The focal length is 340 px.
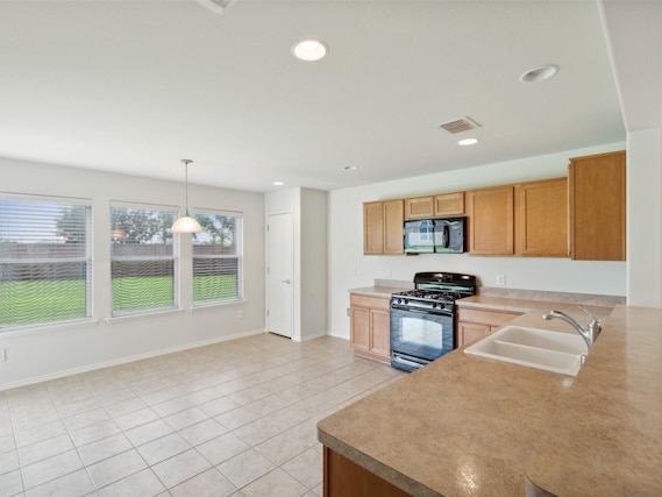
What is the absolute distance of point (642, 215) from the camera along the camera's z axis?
249 centimetres

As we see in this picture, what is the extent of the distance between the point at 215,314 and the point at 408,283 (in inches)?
121

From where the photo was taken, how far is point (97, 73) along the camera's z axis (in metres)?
1.87

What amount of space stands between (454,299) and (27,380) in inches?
193

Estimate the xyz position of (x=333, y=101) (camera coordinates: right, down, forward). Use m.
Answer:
(0.01, -1.00, 2.29)

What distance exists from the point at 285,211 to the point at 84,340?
10.8 feet

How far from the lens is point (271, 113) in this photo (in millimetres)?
2464

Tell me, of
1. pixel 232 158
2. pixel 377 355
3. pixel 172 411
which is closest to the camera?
pixel 172 411

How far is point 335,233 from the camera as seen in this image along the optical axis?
19.0ft

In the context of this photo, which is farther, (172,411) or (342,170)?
(342,170)

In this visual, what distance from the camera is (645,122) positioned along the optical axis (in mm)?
2349

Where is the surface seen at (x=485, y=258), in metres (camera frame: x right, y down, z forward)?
(1.88, 0.13, 4.21)

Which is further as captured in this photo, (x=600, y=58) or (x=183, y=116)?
(x=183, y=116)

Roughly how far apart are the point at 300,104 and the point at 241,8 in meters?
0.93

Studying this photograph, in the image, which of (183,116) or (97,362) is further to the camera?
(97,362)

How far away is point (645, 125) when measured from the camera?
239cm

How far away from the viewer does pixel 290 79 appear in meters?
1.98

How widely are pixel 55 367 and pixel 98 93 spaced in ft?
11.2

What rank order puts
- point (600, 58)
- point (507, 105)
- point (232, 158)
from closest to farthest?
point (600, 58) < point (507, 105) < point (232, 158)

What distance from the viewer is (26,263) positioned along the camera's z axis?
144 inches

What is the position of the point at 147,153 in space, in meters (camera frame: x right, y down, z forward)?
(-1.91, -0.99, 3.42)

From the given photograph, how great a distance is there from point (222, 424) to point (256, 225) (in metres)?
3.63

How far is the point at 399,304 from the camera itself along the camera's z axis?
13.9 ft
